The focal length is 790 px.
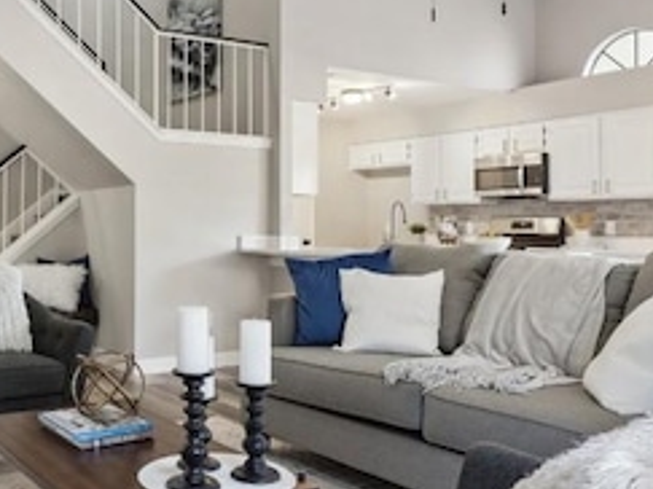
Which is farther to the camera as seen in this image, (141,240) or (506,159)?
(506,159)

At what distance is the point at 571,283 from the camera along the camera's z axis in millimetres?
3565

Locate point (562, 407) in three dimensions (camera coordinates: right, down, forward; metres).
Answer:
(0.75, 0.54, 2.91)

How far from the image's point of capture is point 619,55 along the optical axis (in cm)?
773

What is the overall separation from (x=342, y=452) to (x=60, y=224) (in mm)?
4205

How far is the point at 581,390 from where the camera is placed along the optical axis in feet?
10.2

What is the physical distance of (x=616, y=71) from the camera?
730cm

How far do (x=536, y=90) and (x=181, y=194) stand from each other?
3.46 m

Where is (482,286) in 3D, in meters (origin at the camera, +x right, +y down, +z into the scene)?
(0.67, 0.19, 3.92)

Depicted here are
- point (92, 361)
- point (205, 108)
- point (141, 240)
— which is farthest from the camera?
point (205, 108)

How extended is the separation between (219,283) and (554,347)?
3.19 m

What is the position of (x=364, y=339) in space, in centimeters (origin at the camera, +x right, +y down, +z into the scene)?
(14, 43, 373)

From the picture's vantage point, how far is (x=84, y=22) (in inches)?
294

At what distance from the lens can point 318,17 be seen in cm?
631

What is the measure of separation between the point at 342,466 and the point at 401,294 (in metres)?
0.83

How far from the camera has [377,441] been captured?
3.28 metres

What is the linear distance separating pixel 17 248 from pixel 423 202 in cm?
417

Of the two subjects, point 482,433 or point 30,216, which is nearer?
point 482,433

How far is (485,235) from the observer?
8.10 metres

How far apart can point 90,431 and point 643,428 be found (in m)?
1.62

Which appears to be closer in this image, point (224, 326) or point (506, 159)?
point (224, 326)

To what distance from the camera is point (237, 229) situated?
623 cm

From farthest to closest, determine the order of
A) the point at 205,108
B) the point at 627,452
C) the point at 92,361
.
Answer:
the point at 205,108, the point at 92,361, the point at 627,452
